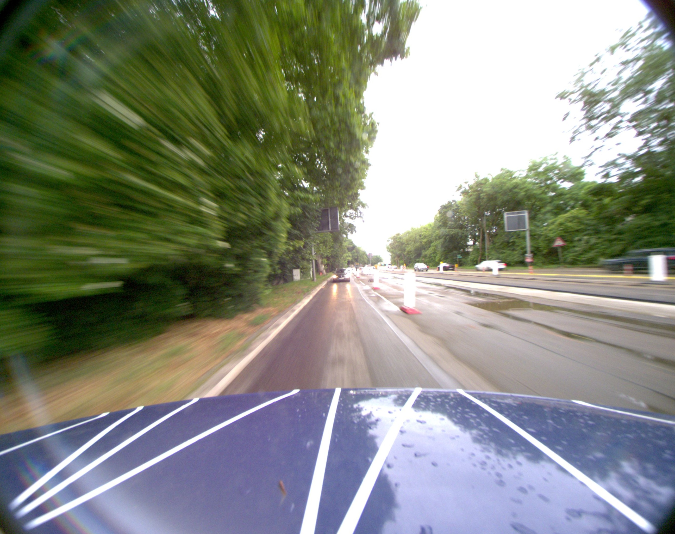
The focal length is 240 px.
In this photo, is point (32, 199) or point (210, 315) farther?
point (210, 315)

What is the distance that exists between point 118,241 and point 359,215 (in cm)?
5868

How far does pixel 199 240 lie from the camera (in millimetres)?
3683

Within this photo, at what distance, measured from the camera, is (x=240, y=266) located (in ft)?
23.0

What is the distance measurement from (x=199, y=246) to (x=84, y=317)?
297 centimetres

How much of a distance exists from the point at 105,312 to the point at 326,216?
65.8ft

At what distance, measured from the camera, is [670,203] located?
18.8 meters

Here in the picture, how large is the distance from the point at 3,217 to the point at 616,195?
34152mm

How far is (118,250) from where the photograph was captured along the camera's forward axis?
2.75 meters

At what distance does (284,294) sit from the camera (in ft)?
43.1

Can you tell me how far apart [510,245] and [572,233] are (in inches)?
648

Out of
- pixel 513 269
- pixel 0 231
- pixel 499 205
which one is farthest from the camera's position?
pixel 499 205

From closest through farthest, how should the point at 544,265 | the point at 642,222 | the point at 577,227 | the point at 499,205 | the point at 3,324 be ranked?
the point at 3,324, the point at 642,222, the point at 577,227, the point at 544,265, the point at 499,205

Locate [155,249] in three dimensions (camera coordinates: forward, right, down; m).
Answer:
(3.03, -2.34, -0.25)

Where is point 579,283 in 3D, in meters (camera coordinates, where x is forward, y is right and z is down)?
(13.27, 13.47, 0.77)

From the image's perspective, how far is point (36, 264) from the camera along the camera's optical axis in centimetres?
250

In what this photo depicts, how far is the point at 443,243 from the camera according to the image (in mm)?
53676

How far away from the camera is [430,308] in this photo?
8832 millimetres

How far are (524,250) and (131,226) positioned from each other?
39.8 metres

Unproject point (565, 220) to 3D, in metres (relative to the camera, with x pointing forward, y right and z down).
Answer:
(26.62, 25.49, -5.55)

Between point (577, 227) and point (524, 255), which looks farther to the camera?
point (524, 255)

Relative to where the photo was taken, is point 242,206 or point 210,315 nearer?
point 242,206

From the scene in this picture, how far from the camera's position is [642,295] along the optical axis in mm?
8565
